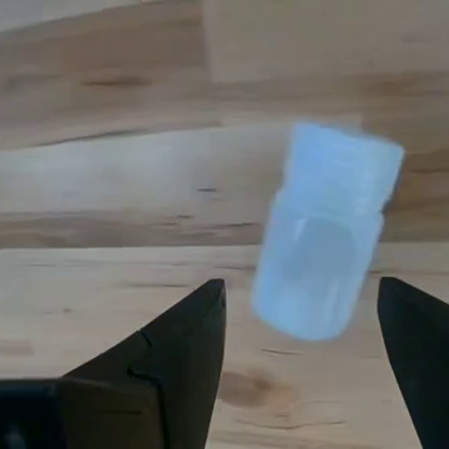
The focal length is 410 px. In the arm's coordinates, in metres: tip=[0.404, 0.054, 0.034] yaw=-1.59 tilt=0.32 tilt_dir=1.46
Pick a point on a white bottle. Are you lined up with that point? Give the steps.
White bottle: pixel (323, 233)
Going straight down, the gripper lands at: (318, 275)
Error right in the image ≈ 0.001 m
Error up in the image ≈ 0.012 m
Image right, in the arm's axes = (cos(yaw), sin(yaw)) = (cos(-1.59), sin(-1.59)) = (-0.019, -1.000)
Image up, in the arm's axes = (-sin(yaw), cos(yaw)) = (1.000, -0.019)
Move = error right × image right + error up × image up = 0.001 × (-0.019, -1.000) + 0.012 × (1.000, -0.019) = (0.012, -0.001) m
New position = tip + move = (0.404, 0.054) + (0.012, -0.001) = (0.416, 0.053) m
Distance to move = √(0.012² + (-0.001)²) = 0.012 m
Lined up (within 0.02 m)? 0.012 < 0.02, so yes
